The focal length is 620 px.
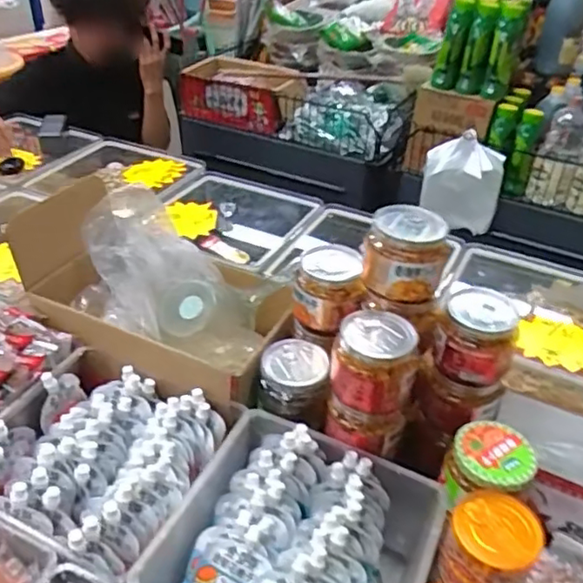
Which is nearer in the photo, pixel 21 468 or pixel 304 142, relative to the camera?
pixel 21 468

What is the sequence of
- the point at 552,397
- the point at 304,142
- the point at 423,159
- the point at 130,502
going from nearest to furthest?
1. the point at 130,502
2. the point at 552,397
3. the point at 423,159
4. the point at 304,142

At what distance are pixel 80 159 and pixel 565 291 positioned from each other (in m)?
1.025

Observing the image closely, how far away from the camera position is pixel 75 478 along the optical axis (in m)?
0.796

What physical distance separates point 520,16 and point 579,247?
0.638 m

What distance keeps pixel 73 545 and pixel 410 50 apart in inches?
76.92

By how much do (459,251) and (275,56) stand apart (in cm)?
144.5

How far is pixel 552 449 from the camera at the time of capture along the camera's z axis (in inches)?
37.75

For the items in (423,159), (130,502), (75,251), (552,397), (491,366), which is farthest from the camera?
(423,159)

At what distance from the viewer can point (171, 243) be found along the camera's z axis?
108.8 centimetres

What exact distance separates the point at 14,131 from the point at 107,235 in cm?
55.2

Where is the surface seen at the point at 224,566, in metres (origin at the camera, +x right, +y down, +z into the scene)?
(-0.081, 0.331, 0.747)

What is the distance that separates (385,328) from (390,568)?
0.334m

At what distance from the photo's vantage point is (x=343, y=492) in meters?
0.812

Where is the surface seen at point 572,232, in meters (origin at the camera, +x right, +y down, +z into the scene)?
(0.750, -0.156, 1.648)

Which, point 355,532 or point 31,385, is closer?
point 355,532

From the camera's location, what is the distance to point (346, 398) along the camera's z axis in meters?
0.807

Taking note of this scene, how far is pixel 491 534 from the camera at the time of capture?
2.278ft

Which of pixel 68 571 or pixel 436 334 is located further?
pixel 436 334

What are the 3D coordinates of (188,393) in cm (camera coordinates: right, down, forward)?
(-14.6, 14.5, 88.1)

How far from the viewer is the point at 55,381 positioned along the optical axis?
896mm

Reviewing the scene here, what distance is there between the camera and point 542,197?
1661mm

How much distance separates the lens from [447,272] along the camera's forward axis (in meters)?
1.134
